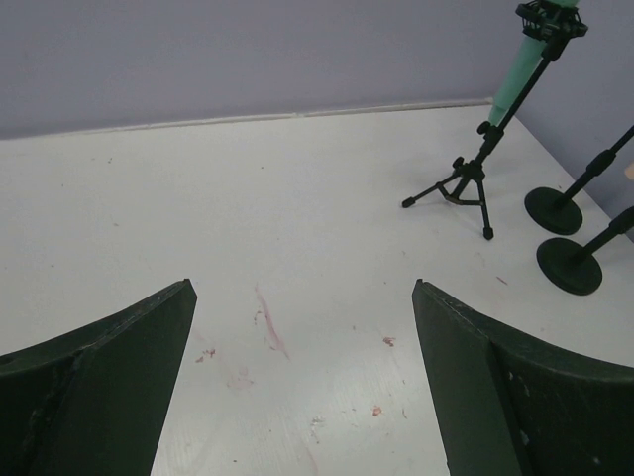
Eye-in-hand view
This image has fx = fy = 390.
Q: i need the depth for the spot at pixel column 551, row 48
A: about 0.492m
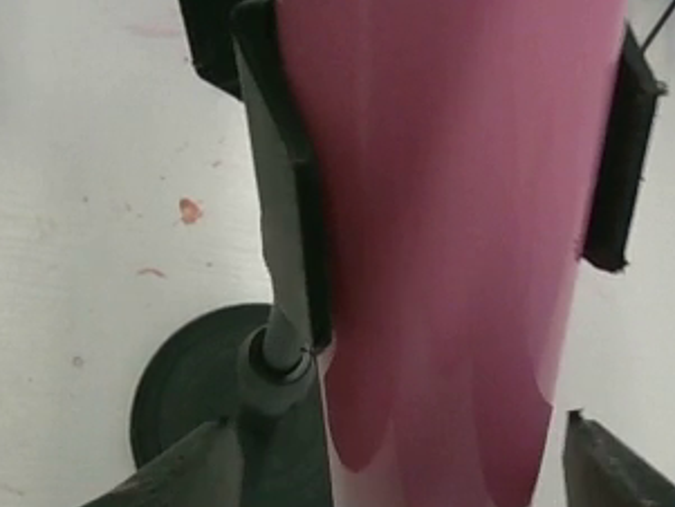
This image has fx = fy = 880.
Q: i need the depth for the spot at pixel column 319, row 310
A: about 0.102m
